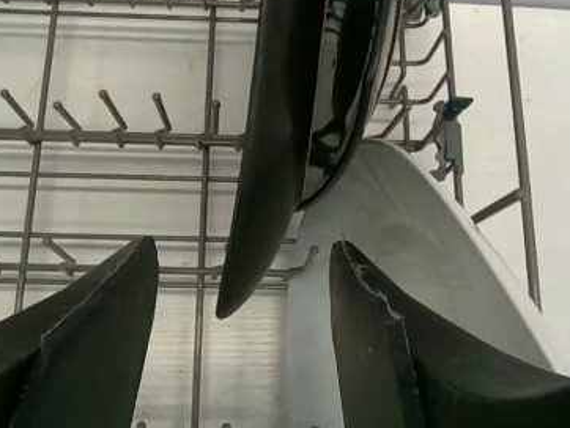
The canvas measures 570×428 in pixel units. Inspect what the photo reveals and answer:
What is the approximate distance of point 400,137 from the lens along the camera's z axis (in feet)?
1.454

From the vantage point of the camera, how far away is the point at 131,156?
16.47 inches

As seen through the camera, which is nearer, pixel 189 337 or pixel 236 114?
pixel 189 337

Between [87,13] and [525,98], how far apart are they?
1.092 feet

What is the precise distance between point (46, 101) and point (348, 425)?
0.366 m

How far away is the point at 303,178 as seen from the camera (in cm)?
24.6

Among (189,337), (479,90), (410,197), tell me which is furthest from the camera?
(479,90)

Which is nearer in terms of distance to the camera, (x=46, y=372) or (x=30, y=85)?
(x=46, y=372)

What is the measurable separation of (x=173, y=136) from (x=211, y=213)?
0.189 ft

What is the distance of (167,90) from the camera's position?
0.433 metres

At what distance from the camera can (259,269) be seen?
0.225 meters

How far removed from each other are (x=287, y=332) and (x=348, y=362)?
25.5 centimetres

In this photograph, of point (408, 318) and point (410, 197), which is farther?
point (410, 197)

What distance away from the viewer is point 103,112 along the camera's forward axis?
42.5 centimetres

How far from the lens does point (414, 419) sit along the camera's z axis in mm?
69

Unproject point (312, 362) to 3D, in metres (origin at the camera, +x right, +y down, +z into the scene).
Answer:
(0.015, 0.081, 0.342)

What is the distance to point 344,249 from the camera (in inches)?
5.46

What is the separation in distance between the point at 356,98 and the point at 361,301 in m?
0.145

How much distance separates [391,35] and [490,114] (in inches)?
9.95

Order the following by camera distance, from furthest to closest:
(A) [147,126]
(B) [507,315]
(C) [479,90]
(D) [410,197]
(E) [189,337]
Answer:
(C) [479,90]
(A) [147,126]
(E) [189,337]
(D) [410,197]
(B) [507,315]

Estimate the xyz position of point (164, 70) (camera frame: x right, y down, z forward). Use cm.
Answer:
(-8.7, -10.4, 43.7)

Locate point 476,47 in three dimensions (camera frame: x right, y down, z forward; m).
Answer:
(0.148, -0.129, 0.476)

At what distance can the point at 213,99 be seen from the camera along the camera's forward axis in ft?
1.415
